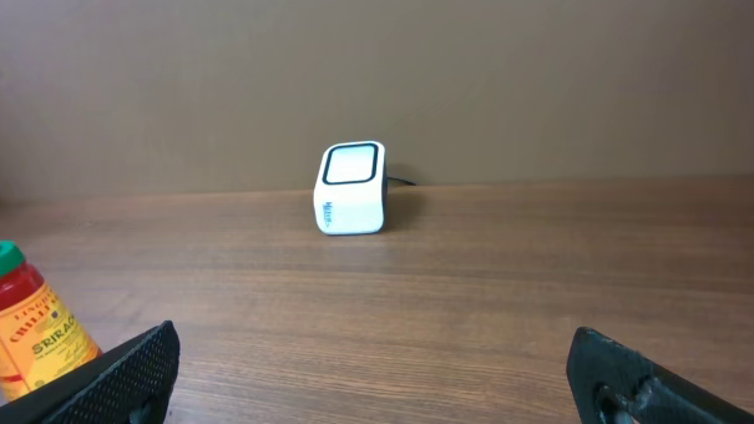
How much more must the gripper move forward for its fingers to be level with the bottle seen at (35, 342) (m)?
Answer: 0.131 metres in the pointing direction.
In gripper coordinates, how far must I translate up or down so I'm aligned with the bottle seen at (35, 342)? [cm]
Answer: In the end effector's frame, the vertical correction needed to align with the bottle seen at (35, 342) is 12.9 centimetres down.
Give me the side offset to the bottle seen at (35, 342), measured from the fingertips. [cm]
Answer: 22.8 centimetres left to line up with the bottle seen at (35, 342).
